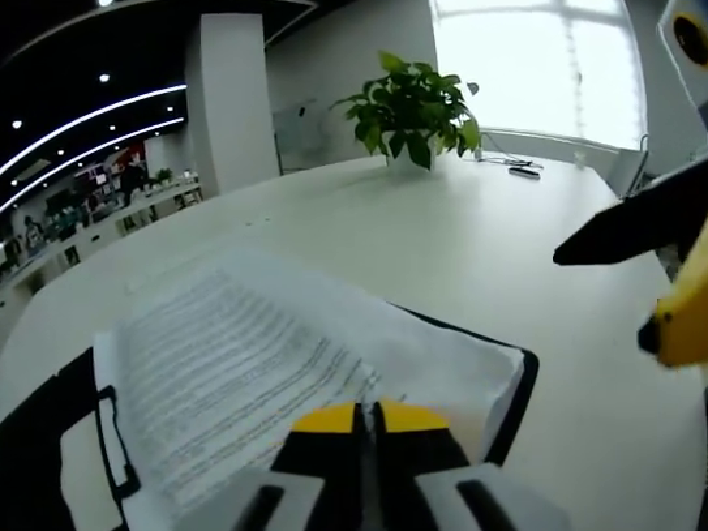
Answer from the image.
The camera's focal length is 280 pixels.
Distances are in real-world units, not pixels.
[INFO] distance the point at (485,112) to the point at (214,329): 2.4 metres
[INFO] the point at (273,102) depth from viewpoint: 3.2 metres
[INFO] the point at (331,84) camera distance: 2.6 metres
